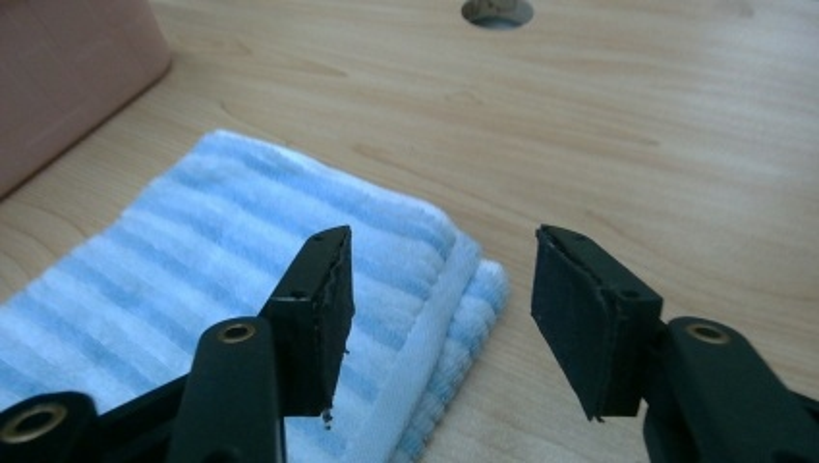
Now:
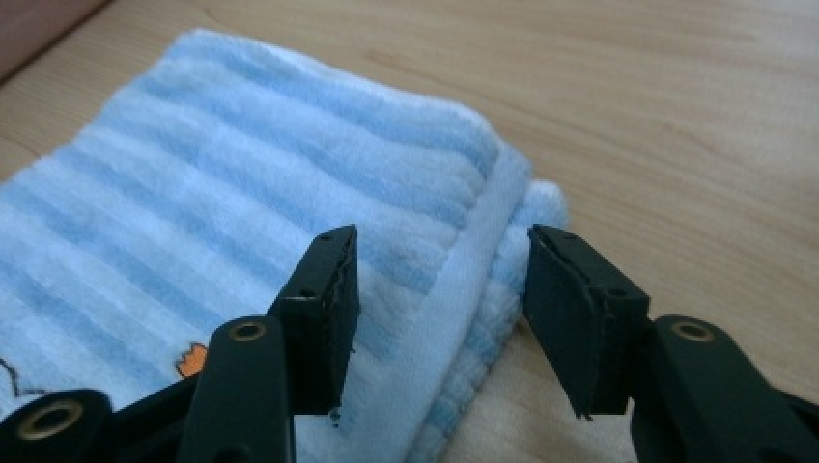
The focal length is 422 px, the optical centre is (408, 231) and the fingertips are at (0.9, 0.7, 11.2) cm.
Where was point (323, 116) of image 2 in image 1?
[321, 206]
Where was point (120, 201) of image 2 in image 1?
[160, 274]
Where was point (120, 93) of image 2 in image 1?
[157, 182]
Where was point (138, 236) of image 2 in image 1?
[175, 303]
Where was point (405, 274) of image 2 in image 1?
[383, 334]
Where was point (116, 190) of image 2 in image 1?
[157, 264]
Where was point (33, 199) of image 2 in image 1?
[91, 271]
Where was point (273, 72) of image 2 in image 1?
[282, 169]
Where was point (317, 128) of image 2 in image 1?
[317, 216]
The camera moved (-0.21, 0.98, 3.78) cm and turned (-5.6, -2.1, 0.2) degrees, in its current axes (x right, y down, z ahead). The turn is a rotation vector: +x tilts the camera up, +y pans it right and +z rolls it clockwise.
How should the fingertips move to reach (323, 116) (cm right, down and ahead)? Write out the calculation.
Match in image 1: (321, 206)
Lens distortion: small
Without the rotation = (321, 206) rotated by (5.6, 2.1, -0.2) degrees = (336, 165)
Disparity in y = 165 - 116 = 49 px
Pixels from centre = 165 - 231 = -66 px
Depth = (focal length × move down - pixels from centre × move ahead) / disparity = (422 × 0.98 - (-66) × 3.78) / 49 = (413.56 - (-249.48)) / 49 = 663.04 / 49 = 13.5 cm
Right of the camera = (x - centre x) × depth / focal length = (323 - 408) × 13.5 / 422 = -2.7 cm
Down from the camera = (y - centre y) × depth / focal length = (116 - 231) × 13.5 / 422 = -3.7 cm
Offset = (right, down, depth) - fingertips = (-2.7, -3.7, 13.5) - (0.9, 0.7, 11.2) = (-3.6, -4.4, 2.3) cm
If I closed now, would that point be between the fingertips? no
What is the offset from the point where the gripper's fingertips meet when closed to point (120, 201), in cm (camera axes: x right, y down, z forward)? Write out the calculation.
Match in image 1: (160, 274)
Lens distortion: small
Without the rotation = (160, 274) rotated by (5.6, 2.1, -0.2) degrees = (182, 233)
Disparity in x = 182 - 120 = 62 px
Pixels from centre = 182 - 408 = -226 px
Depth = (focal length × move right - pixels from centre × move ahead) / disparity = (422 × (-0.21) - (-226) × 3.78) / 62 = (-88.62 - (-854.28)) / 62 = 765.66 / 62 = 12.3 cm
Right of the camera = (x - centre x) × depth / focal length = (120 - 408) × 12.3 / 422 = -8.4 cm
Down from the camera = (y - centre y) × depth / focal length = (201 - 231) × 12.3 / 422 = -0.9 cm
Offset = (right, down, depth) - fingertips = (-8.4, -0.9, 12.3) - (0.9, 0.7, 11.2) = (-9.3, -1.6, 1.1) cm
If I closed now, would that point be between the fingertips? no
